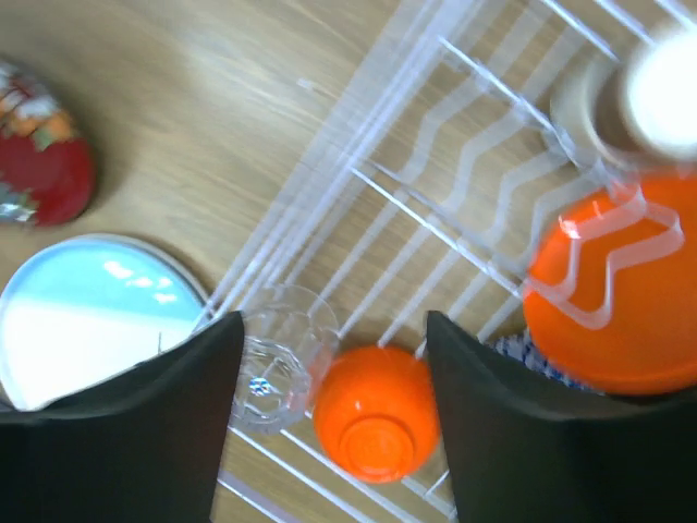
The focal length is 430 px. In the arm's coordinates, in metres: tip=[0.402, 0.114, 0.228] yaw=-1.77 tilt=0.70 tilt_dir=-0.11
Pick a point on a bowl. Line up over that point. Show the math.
Bowl: pixel (376, 420)
Spot straight below the gripper: (363, 243)
Offset right in the image ~ 0.011 m
Offset up in the image ~ -0.117 m
Image right, in the arm's axes = (cos(yaw), sin(yaw)) = (cos(-1.77), sin(-1.77)) = (-0.198, -0.980)
Image up, in the arm's axes = (-sin(yaw), cos(yaw)) = (0.980, -0.198)
Move = offset right * image right + offset up * image up = 0.011 * (-0.198, -0.980) + (-0.117) * (0.980, -0.198) = (-0.117, 0.012) m
Target = tip + move = (0.402, 0.114) + (-0.117, 0.012) = (0.285, 0.126) m
Length of the move = sqrt((-0.117)**2 + 0.012**2) = 0.118 m
Lined up before the move (within 0.02 m)? 0.118 >= 0.02, so no
